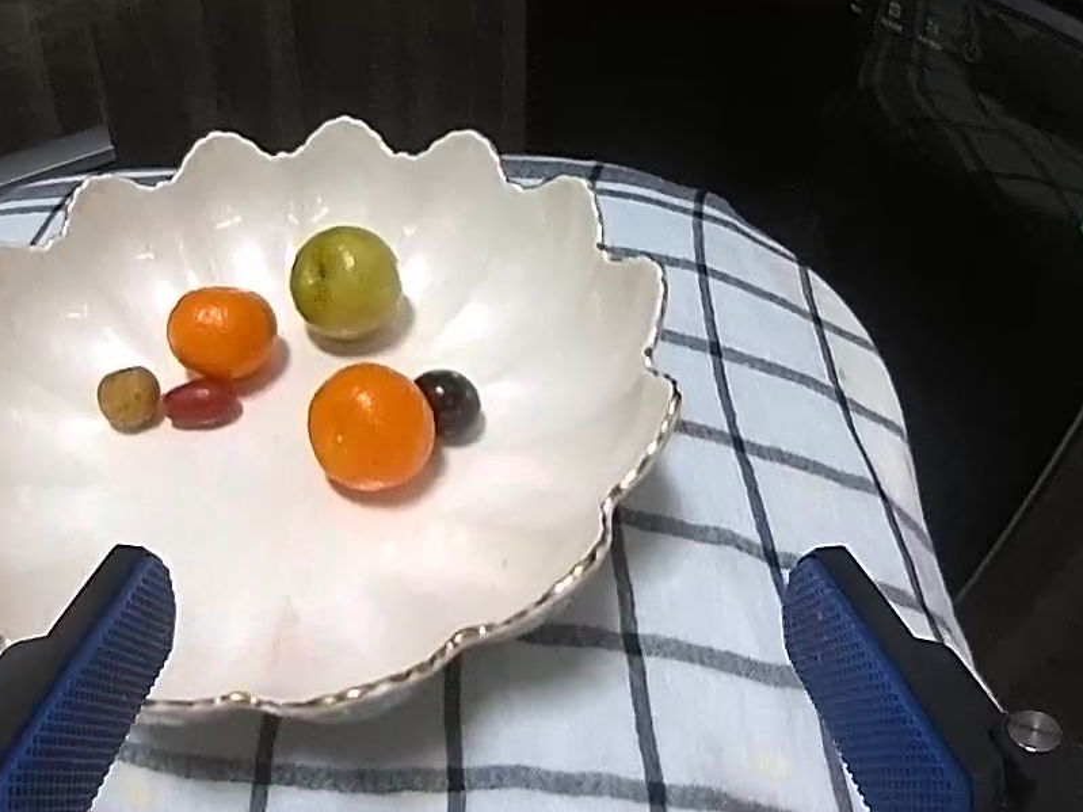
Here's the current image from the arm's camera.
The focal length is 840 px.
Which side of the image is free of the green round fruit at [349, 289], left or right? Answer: right
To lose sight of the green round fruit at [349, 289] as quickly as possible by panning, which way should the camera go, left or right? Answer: right
